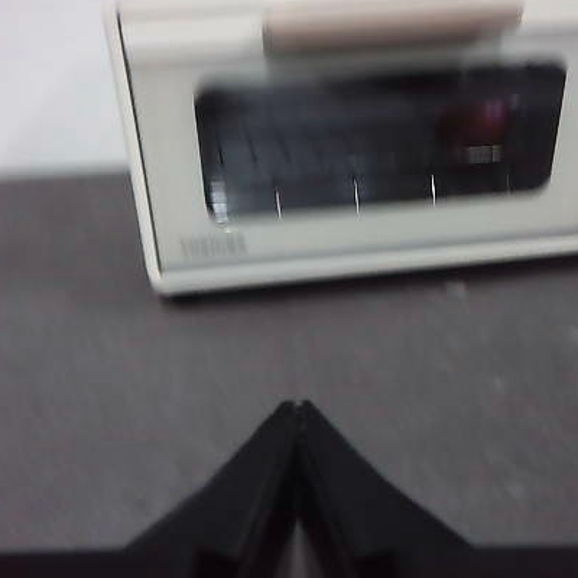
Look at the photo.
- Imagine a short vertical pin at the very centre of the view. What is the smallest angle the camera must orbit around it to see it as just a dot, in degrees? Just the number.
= 61
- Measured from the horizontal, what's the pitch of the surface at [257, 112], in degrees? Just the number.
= 86
